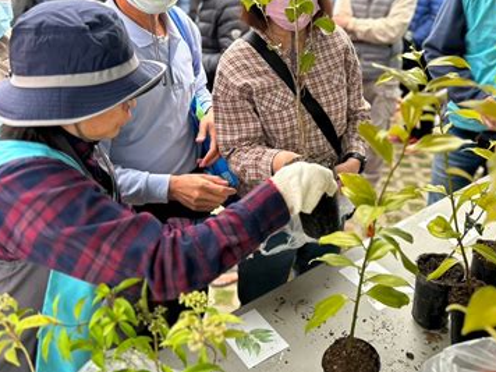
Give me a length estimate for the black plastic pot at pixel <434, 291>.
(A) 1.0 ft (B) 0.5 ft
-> B
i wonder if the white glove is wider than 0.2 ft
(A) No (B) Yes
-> B
